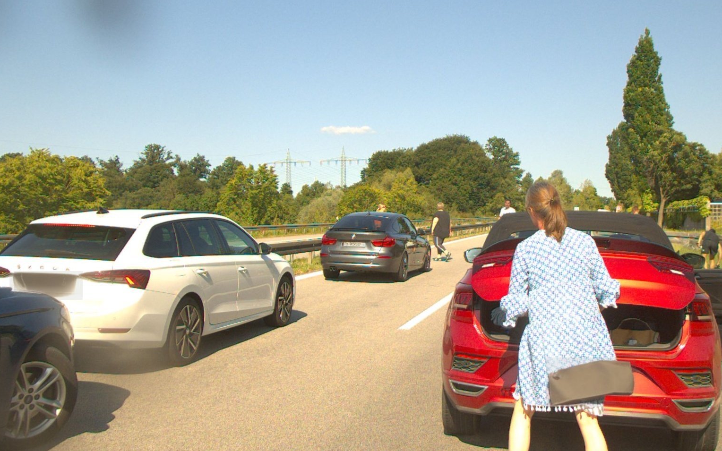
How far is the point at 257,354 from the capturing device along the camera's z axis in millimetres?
8263

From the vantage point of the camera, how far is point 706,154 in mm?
46356

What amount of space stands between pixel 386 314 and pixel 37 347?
703 cm

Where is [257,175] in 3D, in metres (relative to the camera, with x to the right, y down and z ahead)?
(-9.97, -4.62, 74.07)

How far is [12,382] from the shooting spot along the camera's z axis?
456cm

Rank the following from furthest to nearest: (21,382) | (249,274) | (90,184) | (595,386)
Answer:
(90,184)
(249,274)
(21,382)
(595,386)

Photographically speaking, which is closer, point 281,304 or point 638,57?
point 281,304

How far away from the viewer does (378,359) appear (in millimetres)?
7925

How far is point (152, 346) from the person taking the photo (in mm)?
6979

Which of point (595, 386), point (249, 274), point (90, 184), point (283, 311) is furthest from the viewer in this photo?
point (90, 184)

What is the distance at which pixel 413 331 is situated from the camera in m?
9.86

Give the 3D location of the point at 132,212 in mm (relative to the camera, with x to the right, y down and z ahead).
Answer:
(-2286, -124, 7720)

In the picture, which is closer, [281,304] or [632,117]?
[281,304]

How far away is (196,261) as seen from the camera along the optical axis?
25.4 feet

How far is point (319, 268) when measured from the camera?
774 inches

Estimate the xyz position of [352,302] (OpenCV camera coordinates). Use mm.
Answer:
(-146, 1223, 12806)

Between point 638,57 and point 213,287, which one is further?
point 638,57

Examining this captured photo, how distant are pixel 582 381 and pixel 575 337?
218 millimetres

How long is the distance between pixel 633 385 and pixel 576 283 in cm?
56

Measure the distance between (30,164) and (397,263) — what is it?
33963mm

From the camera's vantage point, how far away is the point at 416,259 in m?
18.1

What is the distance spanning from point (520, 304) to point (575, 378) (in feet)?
1.50

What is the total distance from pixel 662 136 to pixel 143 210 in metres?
45.2
